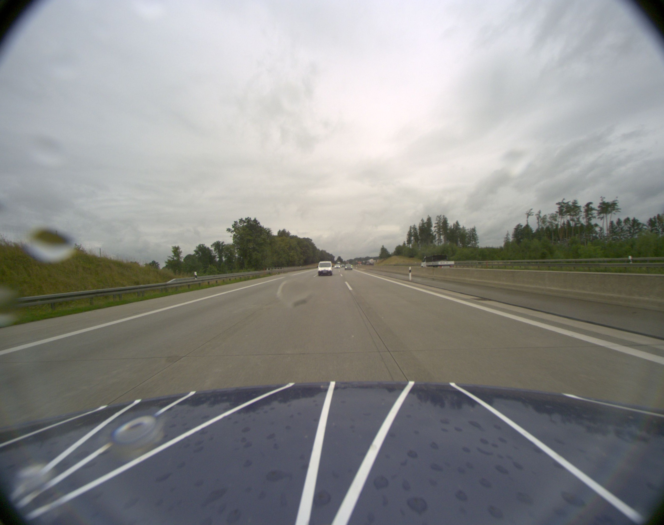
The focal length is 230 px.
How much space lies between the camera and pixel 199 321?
23.8 ft

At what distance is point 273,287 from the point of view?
57.5 feet

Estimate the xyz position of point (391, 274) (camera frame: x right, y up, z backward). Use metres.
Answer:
(6.90, -1.16, -27.52)

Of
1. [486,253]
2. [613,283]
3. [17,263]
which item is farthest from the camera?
[486,253]

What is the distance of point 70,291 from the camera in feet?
40.3

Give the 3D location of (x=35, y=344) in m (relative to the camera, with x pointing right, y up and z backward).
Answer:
(-6.99, -1.86, -5.47)

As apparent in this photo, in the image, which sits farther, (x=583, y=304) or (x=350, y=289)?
(x=350, y=289)

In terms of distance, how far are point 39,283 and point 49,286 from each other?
0.38 meters

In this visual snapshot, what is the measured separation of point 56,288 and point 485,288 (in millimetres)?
22273

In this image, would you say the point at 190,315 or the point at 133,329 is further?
the point at 190,315

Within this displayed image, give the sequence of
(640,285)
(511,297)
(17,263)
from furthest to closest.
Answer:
(17,263)
(511,297)
(640,285)

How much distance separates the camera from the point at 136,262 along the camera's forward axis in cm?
1893

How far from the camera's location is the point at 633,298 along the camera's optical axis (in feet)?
20.8

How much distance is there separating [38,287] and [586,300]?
22876mm

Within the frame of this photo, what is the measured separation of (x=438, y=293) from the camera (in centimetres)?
1147

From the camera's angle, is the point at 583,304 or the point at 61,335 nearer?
the point at 61,335

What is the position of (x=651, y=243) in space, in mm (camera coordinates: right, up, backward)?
(92907, 6167, -68013)

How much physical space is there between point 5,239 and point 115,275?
16.4ft

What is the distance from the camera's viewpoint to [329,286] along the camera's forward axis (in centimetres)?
1694

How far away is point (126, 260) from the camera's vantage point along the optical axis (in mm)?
18136

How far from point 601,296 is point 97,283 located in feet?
76.5

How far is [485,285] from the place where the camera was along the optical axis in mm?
12425

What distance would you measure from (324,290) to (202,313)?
7.33m
